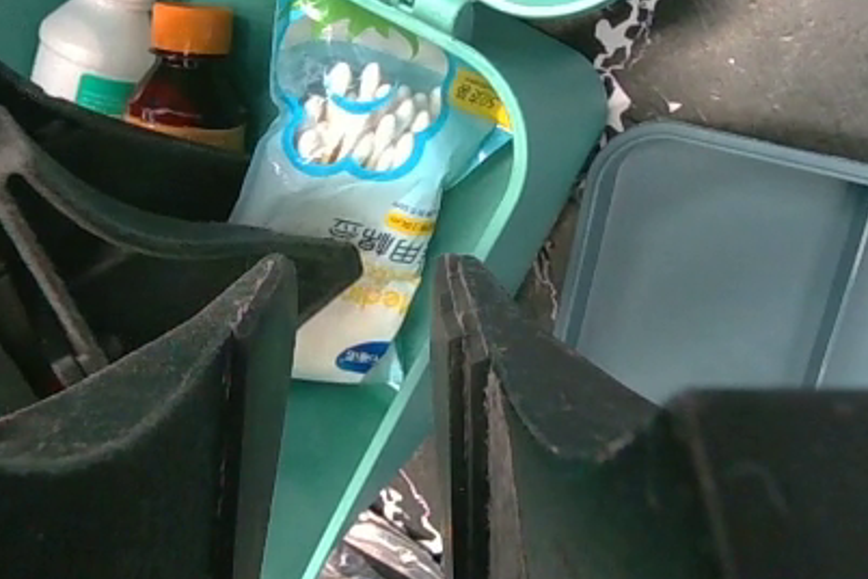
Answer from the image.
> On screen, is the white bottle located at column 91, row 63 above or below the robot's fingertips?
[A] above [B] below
[A]
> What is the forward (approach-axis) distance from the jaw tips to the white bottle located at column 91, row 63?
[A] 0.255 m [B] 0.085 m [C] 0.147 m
[C]
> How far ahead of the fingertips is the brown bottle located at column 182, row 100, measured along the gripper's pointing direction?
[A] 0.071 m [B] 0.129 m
[B]
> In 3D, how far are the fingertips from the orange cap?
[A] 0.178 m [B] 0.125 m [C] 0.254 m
[A]
